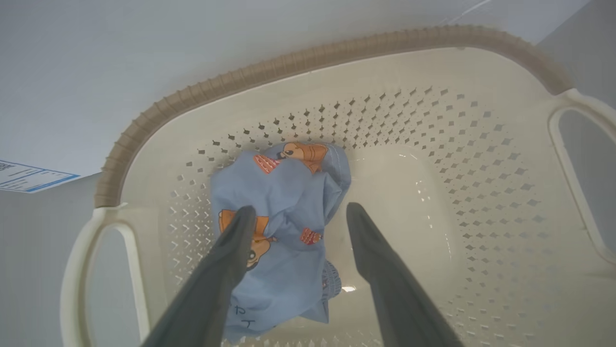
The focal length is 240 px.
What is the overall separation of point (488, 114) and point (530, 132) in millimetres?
30

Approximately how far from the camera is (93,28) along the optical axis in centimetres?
10.6

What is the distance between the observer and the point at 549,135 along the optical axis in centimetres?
14.7

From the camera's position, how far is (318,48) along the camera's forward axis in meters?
0.156

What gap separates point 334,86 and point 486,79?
0.349ft

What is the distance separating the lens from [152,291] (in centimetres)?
14.9

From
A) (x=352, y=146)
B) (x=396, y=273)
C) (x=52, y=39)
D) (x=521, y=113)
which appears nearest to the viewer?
(x=396, y=273)

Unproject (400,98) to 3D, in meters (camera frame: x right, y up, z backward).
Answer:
(0.076, 0.072, -0.193)

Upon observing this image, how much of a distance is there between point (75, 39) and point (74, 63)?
0.061 ft

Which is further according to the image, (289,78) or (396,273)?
(289,78)

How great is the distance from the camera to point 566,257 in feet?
0.490

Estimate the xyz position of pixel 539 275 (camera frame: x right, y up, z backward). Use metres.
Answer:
(0.170, -0.065, -0.167)

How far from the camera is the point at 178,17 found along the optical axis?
11.4 centimetres

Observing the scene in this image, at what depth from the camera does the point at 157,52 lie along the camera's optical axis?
0.130 metres

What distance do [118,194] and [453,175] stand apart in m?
0.282

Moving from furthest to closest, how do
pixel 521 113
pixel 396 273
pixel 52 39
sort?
pixel 521 113 → pixel 52 39 → pixel 396 273

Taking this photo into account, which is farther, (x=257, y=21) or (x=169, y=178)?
(x=169, y=178)

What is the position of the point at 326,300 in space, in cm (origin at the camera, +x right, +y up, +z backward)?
(1.5, -9.3, -19.1)

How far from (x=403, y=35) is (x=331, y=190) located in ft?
0.438

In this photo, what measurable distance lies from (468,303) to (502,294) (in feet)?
0.116

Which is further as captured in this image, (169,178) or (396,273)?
(169,178)

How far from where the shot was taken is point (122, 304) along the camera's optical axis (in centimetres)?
26.6

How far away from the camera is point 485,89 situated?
0.167 meters
